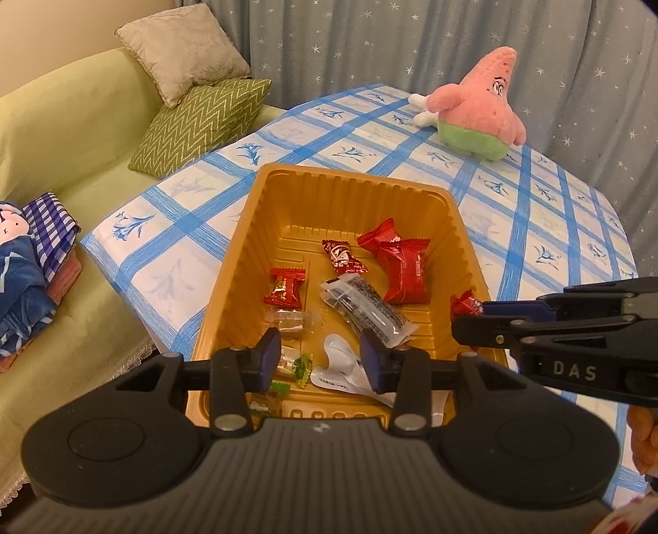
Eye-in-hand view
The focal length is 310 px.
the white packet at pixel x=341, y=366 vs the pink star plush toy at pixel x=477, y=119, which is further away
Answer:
The pink star plush toy
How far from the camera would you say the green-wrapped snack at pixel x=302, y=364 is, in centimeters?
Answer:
22.9 centimeters
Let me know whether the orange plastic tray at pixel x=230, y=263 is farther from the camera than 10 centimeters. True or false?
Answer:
True
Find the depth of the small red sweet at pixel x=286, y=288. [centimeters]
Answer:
26.9 centimeters
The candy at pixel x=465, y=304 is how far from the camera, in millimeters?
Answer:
173 millimeters
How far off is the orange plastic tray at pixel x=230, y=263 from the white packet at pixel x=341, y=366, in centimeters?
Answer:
11.2 centimeters
